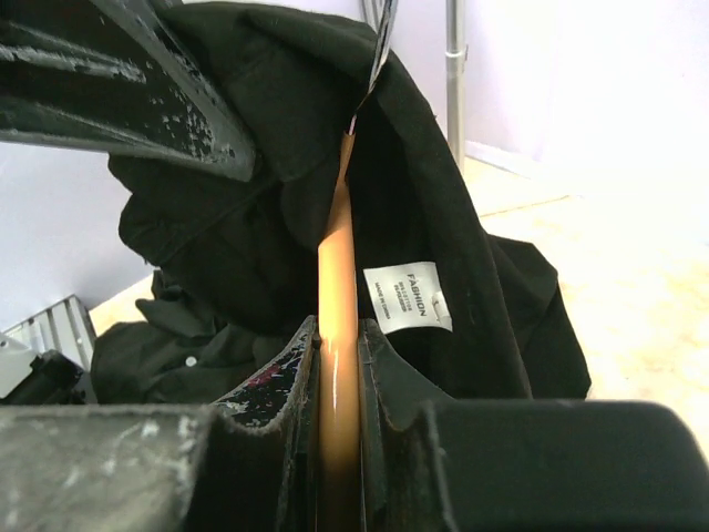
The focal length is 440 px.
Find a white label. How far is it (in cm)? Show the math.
Location: (407, 294)
Opposite edges: (374, 305), (442, 295)
Apparent span = √((442 - 374)² + (305 - 295)²) = 69 px
Actual span ≈ 2.5 cm
Distance from the camera = focal length · actual span / apparent span = 440 · 2.5 / 69 = 15.9 cm
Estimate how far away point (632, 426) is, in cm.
3.4
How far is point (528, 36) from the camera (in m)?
0.644
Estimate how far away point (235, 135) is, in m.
0.117
